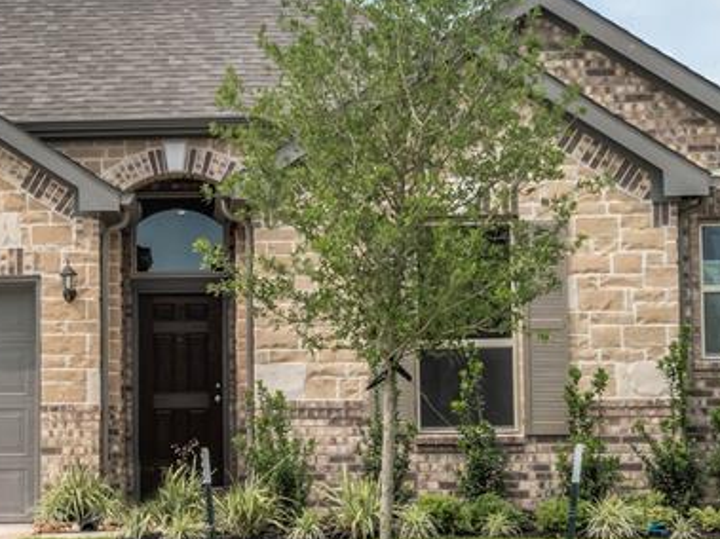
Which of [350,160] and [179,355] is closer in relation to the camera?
[350,160]

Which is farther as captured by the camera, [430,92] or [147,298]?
[147,298]

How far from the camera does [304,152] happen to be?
412 inches

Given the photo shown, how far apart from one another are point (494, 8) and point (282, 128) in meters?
1.46

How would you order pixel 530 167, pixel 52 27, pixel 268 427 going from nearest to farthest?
pixel 530 167 < pixel 268 427 < pixel 52 27

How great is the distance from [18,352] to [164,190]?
10.0 ft

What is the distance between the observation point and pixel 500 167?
10.2 meters

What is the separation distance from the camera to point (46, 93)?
725 inches

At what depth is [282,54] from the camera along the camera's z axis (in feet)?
33.6

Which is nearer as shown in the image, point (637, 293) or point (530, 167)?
point (530, 167)

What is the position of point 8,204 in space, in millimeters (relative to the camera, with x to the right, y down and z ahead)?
(-3410, -632, 16330)

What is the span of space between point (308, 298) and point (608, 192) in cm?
732

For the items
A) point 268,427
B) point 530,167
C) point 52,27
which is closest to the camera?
point 530,167

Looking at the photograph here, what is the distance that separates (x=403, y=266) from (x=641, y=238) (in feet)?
23.9

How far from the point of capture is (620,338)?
55.9ft

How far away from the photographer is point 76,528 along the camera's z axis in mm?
15603

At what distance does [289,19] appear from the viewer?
1043 centimetres

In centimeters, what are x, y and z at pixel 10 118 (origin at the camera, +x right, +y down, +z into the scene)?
(-370, -160, 1778)

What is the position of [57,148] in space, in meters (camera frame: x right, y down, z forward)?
(-3.20, -1.28, 17.91)

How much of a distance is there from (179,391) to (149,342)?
64 cm

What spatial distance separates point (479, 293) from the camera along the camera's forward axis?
10.3 meters

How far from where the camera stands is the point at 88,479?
15978mm

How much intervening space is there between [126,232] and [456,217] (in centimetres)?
849
